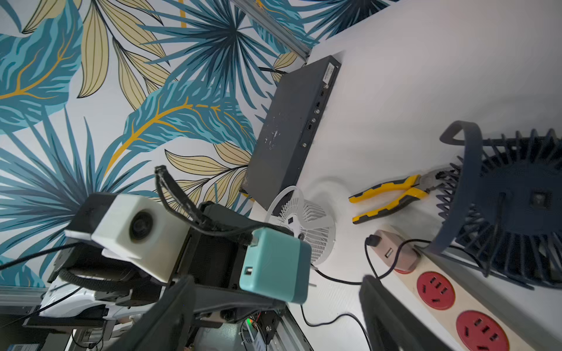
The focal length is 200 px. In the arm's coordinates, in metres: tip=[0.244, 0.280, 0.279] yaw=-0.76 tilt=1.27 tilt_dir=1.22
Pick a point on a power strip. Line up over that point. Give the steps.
Power strip: pixel (479, 330)
Going straight down, the gripper lands at: (451, 306)
Offset right in the image: about 0.014 m
Offset up in the image: about -0.019 m
Image right, in the arm's axes = (cos(yaw), sin(yaw)) = (cos(-0.76), sin(-0.76)) = (0.725, -0.689)
Image up, in the arm's axes = (-sin(yaw), cos(yaw)) = (0.689, 0.725)
Move = offset right * image right + offset up * image up = 0.014 * (0.725, -0.689) + (-0.019) * (0.689, 0.725) = (-0.003, -0.023) m
New position = tip + move = (0.244, 0.280) + (-0.003, -0.023) = (0.241, 0.257) m
Length of the move = sqrt((-0.003)^2 + (-0.023)^2) = 0.023 m
Lined up to begin with (within 0.02 m)? 0.023 >= 0.02, so no
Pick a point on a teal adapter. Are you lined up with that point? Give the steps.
Teal adapter: pixel (276, 268)
Going straight down, the gripper lands at: (451, 306)
Offset right in the image: about -0.030 m
Offset up in the image: about 0.014 m
Image right, in the arm's axes = (cos(yaw), sin(yaw)) = (cos(-0.76), sin(-0.76)) = (0.725, -0.689)
Image up, in the arm's axes = (-sin(yaw), cos(yaw)) = (0.689, 0.725)
Move = offset right * image right + offset up * image up = -0.030 * (0.725, -0.689) + 0.014 * (0.689, 0.725) = (-0.012, 0.031) m
New position = tip + move = (0.244, 0.280) + (-0.012, 0.031) = (0.232, 0.311) m
Length of the move = sqrt((-0.012)^2 + 0.031^2) = 0.033 m
Lined up (within 0.02 m)? 0.033 >= 0.02, so no
